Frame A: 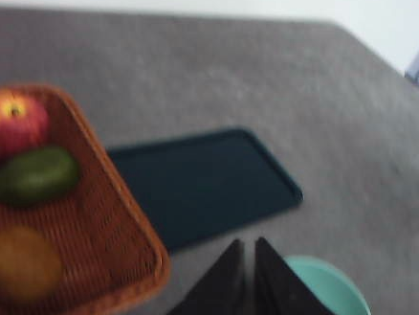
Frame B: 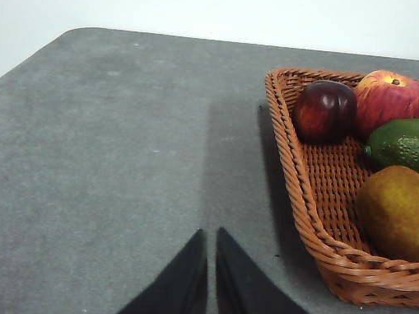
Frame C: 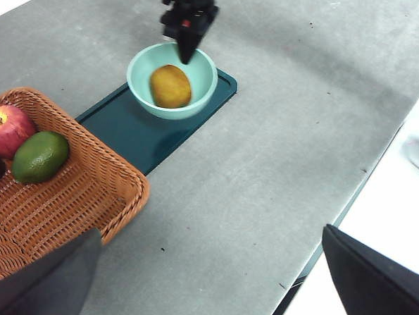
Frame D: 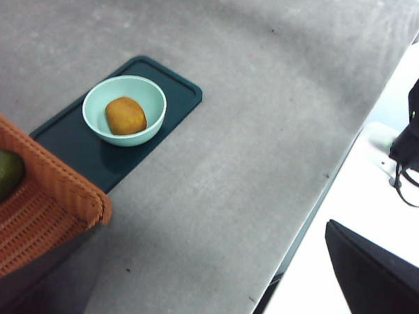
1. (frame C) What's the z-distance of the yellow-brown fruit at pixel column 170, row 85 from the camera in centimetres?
Approx. 49.9 centimetres.
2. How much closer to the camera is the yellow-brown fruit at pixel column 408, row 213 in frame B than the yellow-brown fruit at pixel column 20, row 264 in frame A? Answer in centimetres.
12.0 centimetres.
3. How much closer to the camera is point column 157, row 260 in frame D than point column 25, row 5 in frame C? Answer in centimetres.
30.9 centimetres.
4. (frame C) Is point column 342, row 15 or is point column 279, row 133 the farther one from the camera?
Point column 342, row 15.
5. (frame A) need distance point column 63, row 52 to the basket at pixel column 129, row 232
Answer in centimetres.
Approx. 39.2 centimetres.
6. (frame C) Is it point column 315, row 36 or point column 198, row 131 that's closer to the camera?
Point column 198, row 131.
